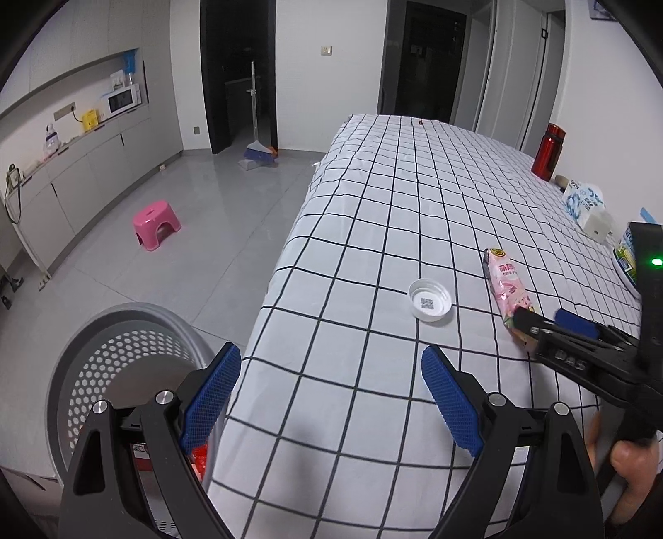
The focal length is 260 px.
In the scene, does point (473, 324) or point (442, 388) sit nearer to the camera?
point (442, 388)

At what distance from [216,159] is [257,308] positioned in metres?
1.970

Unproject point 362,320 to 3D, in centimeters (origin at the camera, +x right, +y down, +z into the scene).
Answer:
(2.4, 3.4, 19.9)

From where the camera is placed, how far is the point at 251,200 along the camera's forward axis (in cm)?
168.5

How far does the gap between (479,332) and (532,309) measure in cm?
6.2

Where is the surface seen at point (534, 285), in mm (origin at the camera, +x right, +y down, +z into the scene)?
(244, 10, 234)

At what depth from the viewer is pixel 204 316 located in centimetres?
104.2

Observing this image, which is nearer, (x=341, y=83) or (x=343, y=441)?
(x=343, y=441)

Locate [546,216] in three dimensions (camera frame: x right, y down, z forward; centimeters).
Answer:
(42.9, -12.2, 36.1)

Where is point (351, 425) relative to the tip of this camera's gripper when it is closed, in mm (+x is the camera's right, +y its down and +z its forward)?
(13, 61, 13)

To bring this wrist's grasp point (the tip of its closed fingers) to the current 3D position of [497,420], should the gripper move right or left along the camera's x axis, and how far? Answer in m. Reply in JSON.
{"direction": "right", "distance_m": 0.051}

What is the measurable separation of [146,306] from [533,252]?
1.609 feet

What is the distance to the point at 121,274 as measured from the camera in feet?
3.824

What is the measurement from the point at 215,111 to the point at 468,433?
9.852 ft

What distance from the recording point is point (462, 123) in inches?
93.97

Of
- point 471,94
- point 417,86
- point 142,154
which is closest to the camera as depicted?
point 142,154

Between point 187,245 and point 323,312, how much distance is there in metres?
1.453

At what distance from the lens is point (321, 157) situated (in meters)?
2.210

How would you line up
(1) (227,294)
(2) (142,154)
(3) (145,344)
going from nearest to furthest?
(3) (145,344)
(1) (227,294)
(2) (142,154)

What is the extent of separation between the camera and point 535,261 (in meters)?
0.265

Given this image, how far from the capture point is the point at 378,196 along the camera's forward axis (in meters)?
0.328

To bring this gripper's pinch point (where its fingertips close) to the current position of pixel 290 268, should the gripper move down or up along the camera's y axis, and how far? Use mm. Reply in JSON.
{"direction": "up", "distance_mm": 43}

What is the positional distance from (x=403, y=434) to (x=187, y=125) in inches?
125.62

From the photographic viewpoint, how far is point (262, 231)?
4.747ft

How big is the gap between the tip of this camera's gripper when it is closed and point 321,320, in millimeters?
67

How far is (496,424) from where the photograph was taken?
5.5 centimetres

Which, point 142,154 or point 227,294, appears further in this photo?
point 142,154
